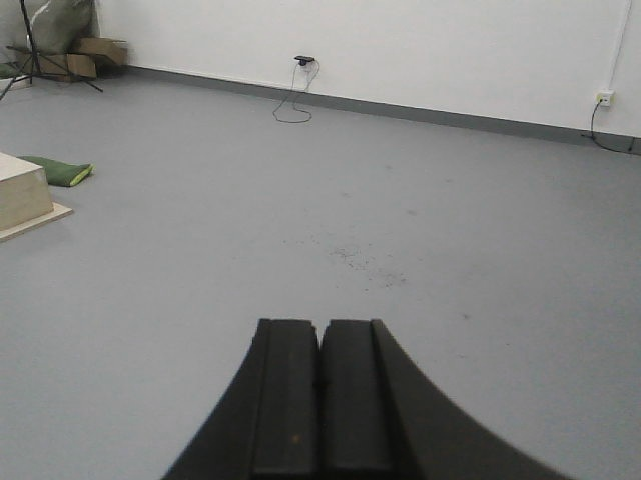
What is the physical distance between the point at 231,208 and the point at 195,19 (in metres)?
2.686

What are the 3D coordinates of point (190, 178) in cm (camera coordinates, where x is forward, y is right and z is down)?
(261.8, -68.7, -23.5)

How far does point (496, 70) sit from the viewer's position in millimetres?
3163

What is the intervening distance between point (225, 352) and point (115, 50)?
4168 mm

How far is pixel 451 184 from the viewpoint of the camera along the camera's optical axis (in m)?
2.517

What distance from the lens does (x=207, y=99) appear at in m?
4.136

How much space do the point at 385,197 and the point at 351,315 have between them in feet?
3.167

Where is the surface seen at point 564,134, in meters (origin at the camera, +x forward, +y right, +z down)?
(3.082, 1.490, -0.545)

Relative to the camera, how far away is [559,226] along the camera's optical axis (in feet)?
6.912

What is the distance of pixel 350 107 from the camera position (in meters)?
3.807

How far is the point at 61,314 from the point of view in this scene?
5.216ft

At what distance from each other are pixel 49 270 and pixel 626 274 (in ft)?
6.790

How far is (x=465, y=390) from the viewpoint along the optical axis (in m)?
1.298

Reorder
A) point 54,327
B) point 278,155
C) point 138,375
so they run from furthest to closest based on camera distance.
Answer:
point 278,155, point 54,327, point 138,375

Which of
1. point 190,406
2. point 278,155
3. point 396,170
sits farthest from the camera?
point 278,155

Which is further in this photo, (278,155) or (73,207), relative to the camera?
(278,155)

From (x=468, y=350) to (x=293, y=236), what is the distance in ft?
2.859

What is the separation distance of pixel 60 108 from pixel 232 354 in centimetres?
329.1

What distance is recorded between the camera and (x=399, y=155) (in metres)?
2.916

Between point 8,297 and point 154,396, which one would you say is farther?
point 8,297

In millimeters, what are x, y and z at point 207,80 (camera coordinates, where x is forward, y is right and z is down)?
(4461, -1016, -1278)

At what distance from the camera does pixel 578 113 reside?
3.011 m

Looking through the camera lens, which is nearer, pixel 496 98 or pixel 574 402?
pixel 574 402
